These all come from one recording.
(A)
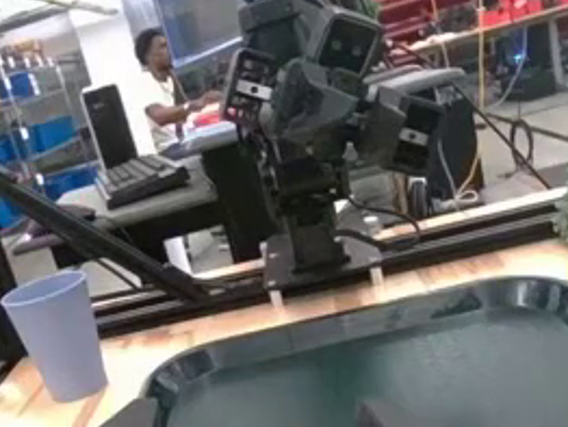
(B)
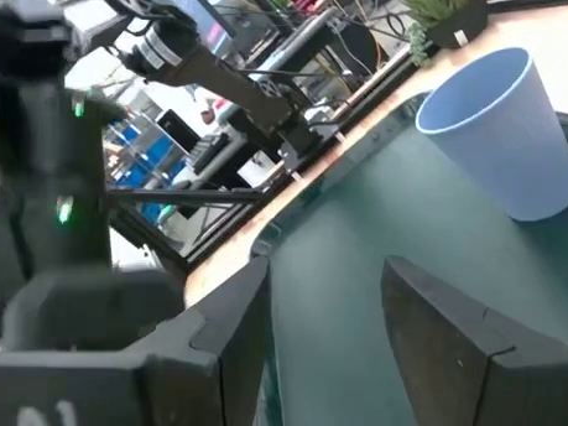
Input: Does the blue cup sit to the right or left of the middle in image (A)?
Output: left
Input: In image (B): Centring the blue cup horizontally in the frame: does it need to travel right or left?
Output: left
